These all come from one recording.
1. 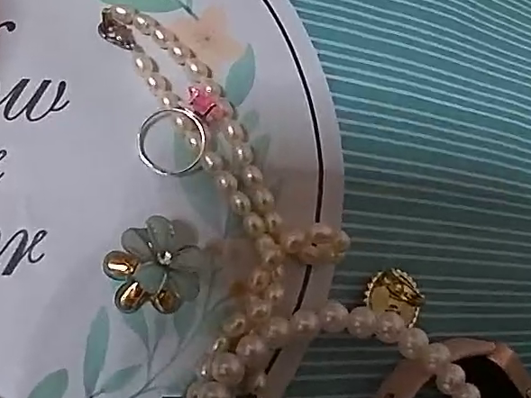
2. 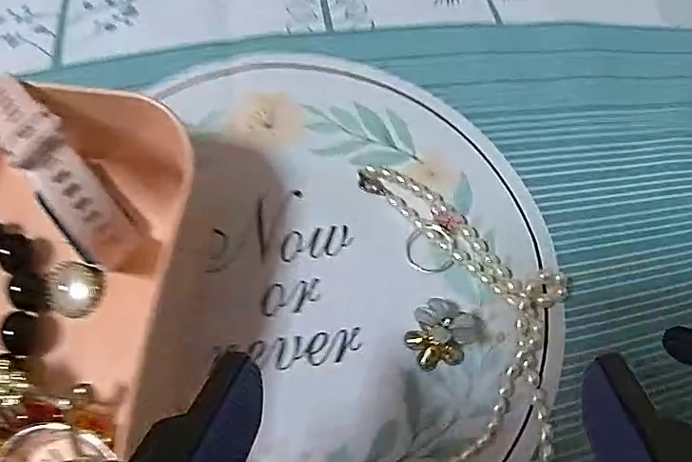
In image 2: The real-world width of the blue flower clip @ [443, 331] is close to 1.0 in.
